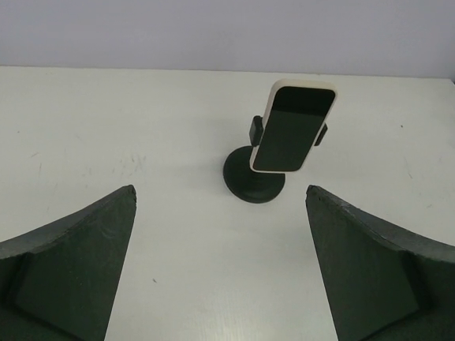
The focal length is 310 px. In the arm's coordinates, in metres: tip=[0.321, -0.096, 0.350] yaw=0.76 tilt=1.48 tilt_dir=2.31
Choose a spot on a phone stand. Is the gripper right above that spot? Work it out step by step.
Phone stand: pixel (255, 187)
Spot straight below the gripper: (183, 305)
Error right in the image: about 0.107 m
Error up in the image: about 0.182 m
Image right, in the arm's axes = (cos(yaw), sin(yaw)) = (cos(0.76), sin(0.76)) = (0.725, 0.689)
Image up, in the arm's axes = (-sin(yaw), cos(yaw)) = (-0.689, 0.725)
Move = error right * image right + error up * image up = 0.107 * (0.725, 0.689) + 0.182 * (-0.689, 0.725) = (-0.048, 0.206) m
Target = tip + move = (0.321, -0.096) + (-0.048, 0.206) = (0.273, 0.110) m
Distance to move = sqrt((-0.048)^2 + 0.206^2) = 0.212 m
Lined up (within 0.02 m)? 0.212 >= 0.02, so no
